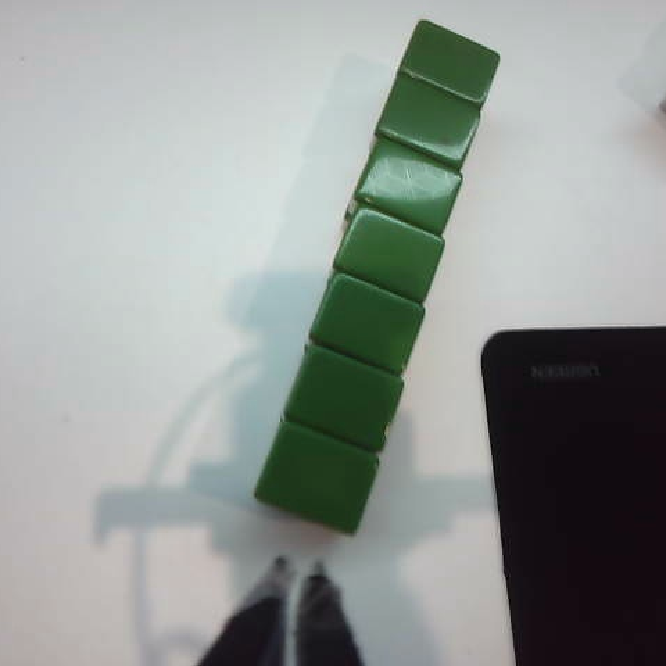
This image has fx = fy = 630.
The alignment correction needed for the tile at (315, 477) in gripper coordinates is 9 millimetres to the left and 93 millimetres down.
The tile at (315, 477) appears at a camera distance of 252 millimetres.
